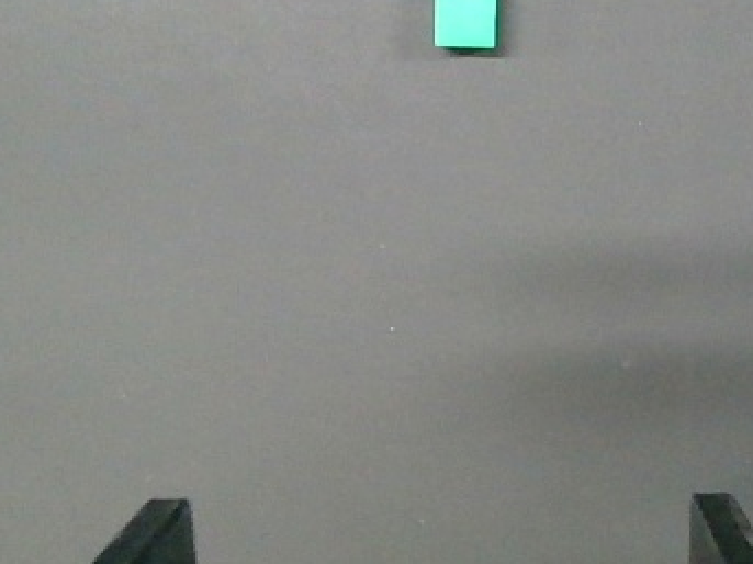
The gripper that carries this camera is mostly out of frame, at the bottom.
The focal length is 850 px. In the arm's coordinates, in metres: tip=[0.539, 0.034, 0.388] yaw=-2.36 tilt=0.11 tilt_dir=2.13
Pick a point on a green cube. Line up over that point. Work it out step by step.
Green cube: pixel (464, 7)
Going straight down, the gripper lands at: (497, 211)
Gap right in the picture ≈ -0.017 m
Gap up in the picture ≈ 0.125 m
Picture right, in the arm's axes = (cos(yaw), sin(yaw)) = (cos(-2.36), sin(-2.36)) = (-0.710, -0.704)
Picture up, in the arm's axes = (-sin(yaw), cos(yaw)) = (0.704, -0.710)
Move = gap right × picture right + gap up × picture up = -0.017 × (-0.710, -0.704) + 0.125 × (0.704, -0.710) = (0.100, -0.077) m
New position = tip + move = (0.539, 0.034) + (0.100, -0.077) = (0.639, -0.043) m
Length of the move = √(0.100² + (-0.077)²) = 0.126 m
Lined up already (within 0.02 m)? 0.126 ≥ 0.02, so no
